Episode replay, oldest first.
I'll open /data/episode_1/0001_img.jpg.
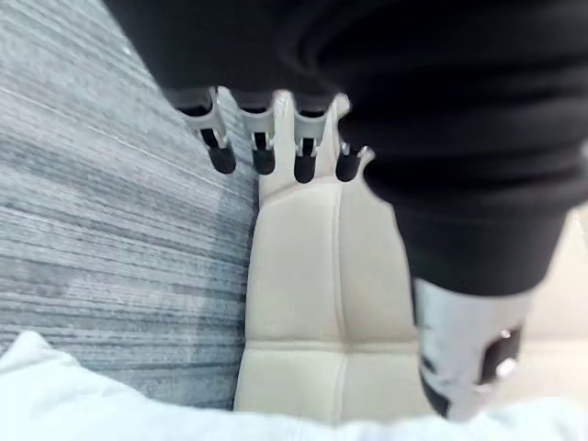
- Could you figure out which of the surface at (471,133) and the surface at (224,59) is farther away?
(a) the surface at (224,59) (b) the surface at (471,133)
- (a)
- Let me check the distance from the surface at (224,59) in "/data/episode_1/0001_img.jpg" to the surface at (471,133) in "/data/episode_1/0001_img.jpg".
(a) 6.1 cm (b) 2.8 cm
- (a)
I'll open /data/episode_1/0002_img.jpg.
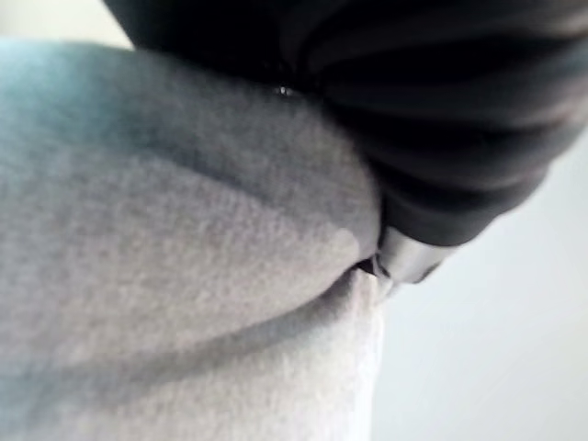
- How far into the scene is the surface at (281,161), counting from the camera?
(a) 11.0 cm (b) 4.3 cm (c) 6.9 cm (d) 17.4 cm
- (c)
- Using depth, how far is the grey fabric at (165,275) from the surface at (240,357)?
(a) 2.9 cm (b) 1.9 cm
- (a)
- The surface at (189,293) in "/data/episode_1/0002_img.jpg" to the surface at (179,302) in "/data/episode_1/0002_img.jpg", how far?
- 0.3 cm
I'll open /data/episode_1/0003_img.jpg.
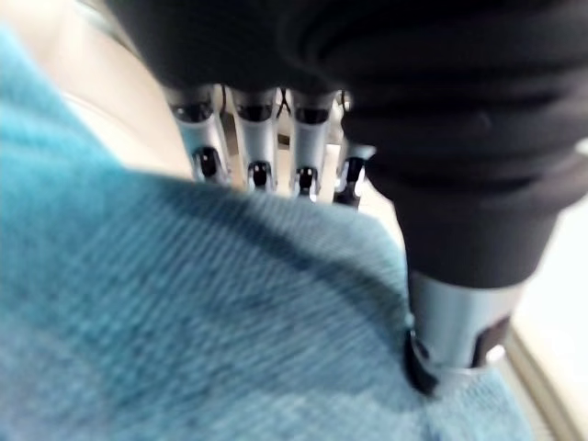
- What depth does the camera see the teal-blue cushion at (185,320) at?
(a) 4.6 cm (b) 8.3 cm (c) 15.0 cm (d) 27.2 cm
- (b)
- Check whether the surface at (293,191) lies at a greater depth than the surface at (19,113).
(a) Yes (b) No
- (a)
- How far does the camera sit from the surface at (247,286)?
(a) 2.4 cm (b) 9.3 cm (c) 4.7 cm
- (b)
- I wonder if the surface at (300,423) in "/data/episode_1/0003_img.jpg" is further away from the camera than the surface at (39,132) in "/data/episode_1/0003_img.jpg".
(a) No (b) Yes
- (a)
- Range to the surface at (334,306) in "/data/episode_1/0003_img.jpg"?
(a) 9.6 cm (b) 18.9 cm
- (a)
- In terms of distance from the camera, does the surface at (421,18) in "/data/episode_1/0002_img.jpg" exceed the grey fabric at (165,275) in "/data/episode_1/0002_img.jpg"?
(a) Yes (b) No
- (b)
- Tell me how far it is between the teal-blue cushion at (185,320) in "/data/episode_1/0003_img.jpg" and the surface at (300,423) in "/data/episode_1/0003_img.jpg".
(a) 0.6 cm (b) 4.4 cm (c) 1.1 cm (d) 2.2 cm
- (b)
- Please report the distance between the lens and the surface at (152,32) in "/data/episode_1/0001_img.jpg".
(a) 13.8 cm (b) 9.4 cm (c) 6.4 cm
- (c)
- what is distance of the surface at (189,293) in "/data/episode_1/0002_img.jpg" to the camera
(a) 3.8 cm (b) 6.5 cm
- (b)
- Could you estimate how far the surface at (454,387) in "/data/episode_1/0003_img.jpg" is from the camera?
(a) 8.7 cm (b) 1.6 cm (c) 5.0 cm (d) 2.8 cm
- (a)
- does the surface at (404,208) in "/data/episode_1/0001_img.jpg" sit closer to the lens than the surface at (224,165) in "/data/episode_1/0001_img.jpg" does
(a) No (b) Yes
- (b)
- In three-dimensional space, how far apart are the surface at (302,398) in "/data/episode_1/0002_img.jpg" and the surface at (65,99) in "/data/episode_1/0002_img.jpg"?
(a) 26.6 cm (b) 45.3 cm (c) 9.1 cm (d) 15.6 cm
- (c)
